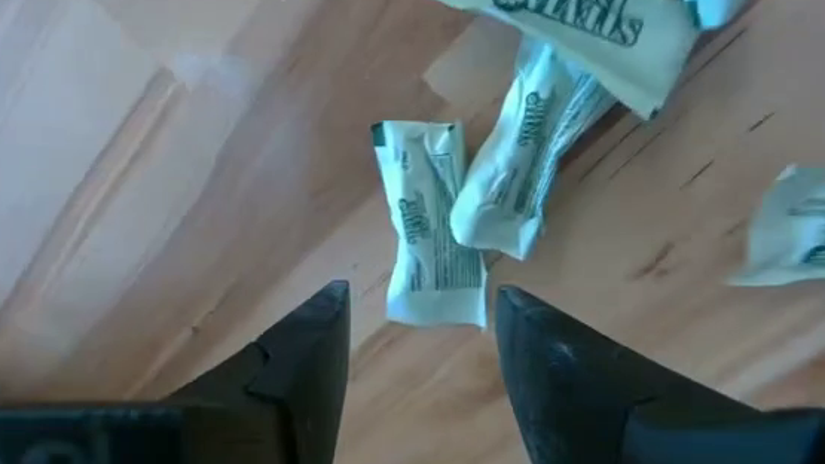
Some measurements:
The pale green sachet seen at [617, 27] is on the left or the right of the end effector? right
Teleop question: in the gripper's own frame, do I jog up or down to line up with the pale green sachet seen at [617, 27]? up
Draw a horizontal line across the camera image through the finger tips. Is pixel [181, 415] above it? no
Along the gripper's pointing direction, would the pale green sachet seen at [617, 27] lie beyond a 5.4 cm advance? no
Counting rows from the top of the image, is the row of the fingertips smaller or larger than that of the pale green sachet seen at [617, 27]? larger
